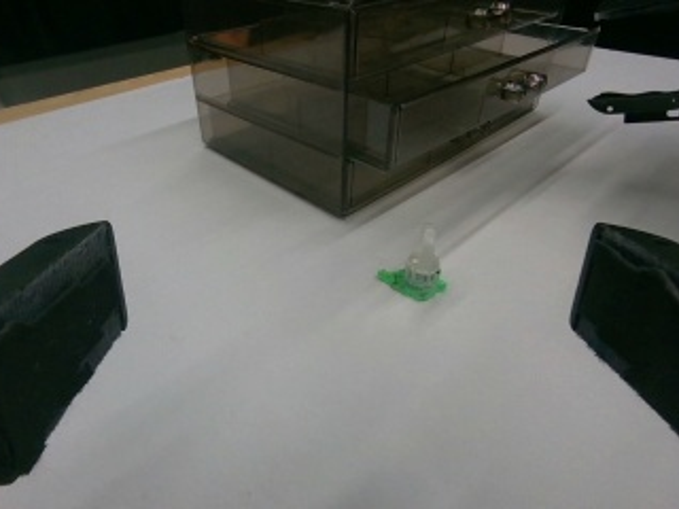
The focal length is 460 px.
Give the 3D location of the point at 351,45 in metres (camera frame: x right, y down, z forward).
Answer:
(0.005, -0.092, 0.202)

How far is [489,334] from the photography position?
0.19m

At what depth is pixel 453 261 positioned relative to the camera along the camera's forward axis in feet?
0.74

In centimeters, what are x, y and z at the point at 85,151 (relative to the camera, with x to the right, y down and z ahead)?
(-17.8, -7.2, 31.2)

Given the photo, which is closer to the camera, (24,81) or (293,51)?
(293,51)

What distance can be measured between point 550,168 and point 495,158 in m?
0.04

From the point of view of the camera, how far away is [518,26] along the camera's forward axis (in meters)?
0.30

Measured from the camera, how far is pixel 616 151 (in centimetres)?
32.8

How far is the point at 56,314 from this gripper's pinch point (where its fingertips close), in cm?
6.0

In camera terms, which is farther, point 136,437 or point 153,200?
point 153,200

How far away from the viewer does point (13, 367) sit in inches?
2.34

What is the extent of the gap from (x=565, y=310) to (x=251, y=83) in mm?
197

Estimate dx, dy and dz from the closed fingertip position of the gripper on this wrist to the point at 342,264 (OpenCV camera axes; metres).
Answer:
(0.002, 0.009, 0.115)

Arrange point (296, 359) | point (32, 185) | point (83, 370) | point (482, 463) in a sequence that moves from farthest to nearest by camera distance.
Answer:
point (32, 185) > point (296, 359) > point (482, 463) > point (83, 370)

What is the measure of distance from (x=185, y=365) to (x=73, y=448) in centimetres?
4.5

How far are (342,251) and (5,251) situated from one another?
0.17m

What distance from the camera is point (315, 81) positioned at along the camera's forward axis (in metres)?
0.22

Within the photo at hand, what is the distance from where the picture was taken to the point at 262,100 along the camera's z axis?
0.26 metres

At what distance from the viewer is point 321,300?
20.3cm

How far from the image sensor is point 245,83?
26.0 cm

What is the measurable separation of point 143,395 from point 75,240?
0.337 ft

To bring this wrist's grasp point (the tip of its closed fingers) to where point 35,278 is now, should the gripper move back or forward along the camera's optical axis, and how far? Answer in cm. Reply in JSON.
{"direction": "back", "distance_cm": 4.3}

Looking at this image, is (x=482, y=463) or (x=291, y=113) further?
(x=291, y=113)

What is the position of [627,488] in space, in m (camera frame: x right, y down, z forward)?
(0.086, 0.070, 0.142)

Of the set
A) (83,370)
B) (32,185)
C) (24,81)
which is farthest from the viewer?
(24,81)

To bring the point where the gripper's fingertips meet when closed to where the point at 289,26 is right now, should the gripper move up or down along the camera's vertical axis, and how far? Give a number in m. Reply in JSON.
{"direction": "up", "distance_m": 0.104}

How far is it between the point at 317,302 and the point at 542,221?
0.452ft
